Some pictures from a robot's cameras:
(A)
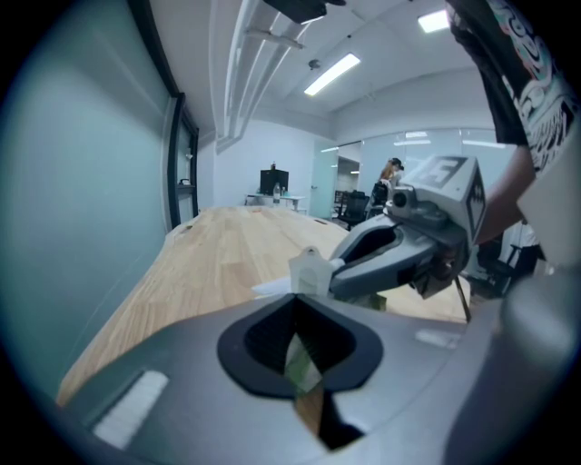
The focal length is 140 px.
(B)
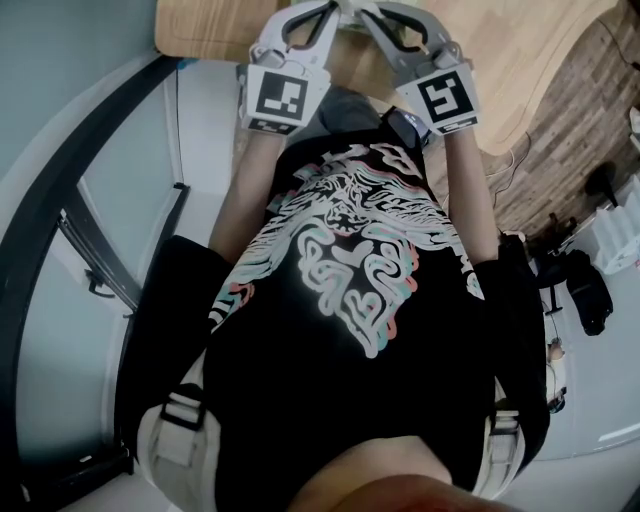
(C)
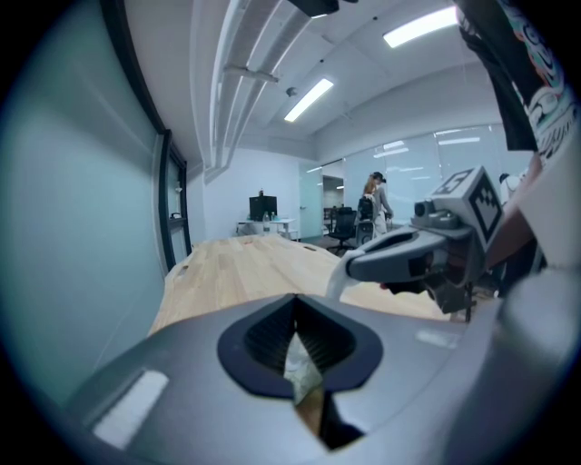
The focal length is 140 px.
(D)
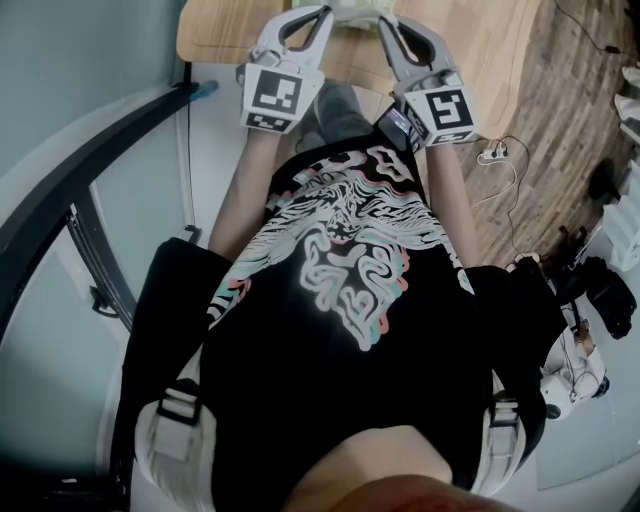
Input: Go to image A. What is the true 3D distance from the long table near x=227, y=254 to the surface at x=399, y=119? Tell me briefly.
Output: Estimated: 12.3 feet.
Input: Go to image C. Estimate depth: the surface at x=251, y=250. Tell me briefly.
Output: It's 2.7 feet away.
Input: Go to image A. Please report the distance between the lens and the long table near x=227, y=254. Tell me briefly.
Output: I'd say 1.1 feet.
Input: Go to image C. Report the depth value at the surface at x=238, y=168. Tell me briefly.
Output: It's about 9.8 feet away.
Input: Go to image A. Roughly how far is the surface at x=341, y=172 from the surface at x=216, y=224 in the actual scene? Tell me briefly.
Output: I'd say 14.5 feet.
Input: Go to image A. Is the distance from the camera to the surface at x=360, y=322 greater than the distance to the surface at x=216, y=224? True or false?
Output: False.
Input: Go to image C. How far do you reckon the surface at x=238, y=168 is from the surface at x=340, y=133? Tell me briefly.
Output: 9.4 feet or so.
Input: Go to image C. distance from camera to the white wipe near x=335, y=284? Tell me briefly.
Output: Looks like 0.5 feet.
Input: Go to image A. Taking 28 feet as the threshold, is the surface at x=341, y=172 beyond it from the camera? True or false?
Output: False.
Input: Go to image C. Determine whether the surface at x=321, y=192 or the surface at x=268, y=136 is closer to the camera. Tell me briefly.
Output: The surface at x=268, y=136 is the nearer one.
